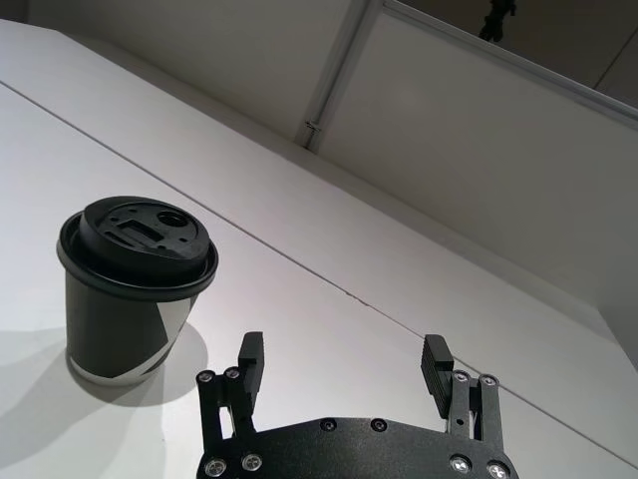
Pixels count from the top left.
Range to the point at (253, 318)?
Close to 36.7 cm.
For this image, determine the depth of the point at (529, 377).
I'd say 53.1 cm.
The point at (370, 95) is how far from the camera?
Looks like 89.6 cm.
